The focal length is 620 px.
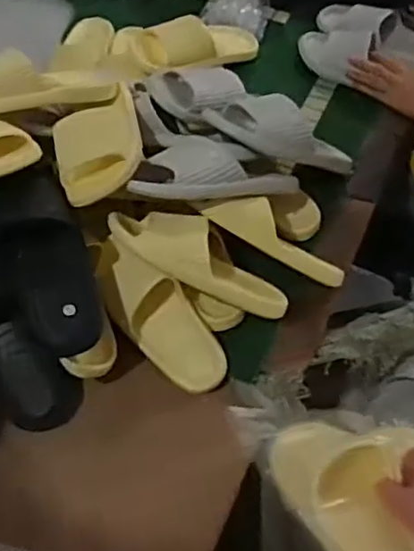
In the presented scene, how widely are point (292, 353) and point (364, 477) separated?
0.236 meters

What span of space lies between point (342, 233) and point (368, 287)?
357 mm

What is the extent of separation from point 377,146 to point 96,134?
612mm

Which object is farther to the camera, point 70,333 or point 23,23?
point 23,23

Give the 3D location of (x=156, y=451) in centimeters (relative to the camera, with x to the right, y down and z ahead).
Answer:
(-6.5, 22.8, 81.0)

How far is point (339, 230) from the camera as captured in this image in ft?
3.233

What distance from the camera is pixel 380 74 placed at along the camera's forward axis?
3.687 ft

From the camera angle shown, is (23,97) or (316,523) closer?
(316,523)

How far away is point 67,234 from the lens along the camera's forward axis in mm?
742

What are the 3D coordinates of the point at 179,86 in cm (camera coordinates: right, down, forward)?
(-4.2, -28.4, 92.0)

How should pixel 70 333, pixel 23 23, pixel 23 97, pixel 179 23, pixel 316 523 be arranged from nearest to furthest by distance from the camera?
pixel 316 523
pixel 70 333
pixel 23 97
pixel 179 23
pixel 23 23

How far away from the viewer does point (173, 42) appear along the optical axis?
1068mm

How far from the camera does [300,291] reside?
84.5cm

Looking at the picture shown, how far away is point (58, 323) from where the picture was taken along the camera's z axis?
2.337 ft

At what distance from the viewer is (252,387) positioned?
0.807 meters

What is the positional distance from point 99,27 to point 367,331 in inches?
30.73

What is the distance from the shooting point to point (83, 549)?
2.526ft

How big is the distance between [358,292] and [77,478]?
2.431ft

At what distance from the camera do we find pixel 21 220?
72.6 centimetres

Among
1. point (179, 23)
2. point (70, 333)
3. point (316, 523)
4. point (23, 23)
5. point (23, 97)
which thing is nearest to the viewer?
point (316, 523)

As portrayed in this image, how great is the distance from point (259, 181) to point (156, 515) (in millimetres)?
456

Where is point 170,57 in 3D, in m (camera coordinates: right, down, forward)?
(-0.064, -0.381, 1.073)

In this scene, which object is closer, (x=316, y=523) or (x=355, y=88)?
(x=316, y=523)
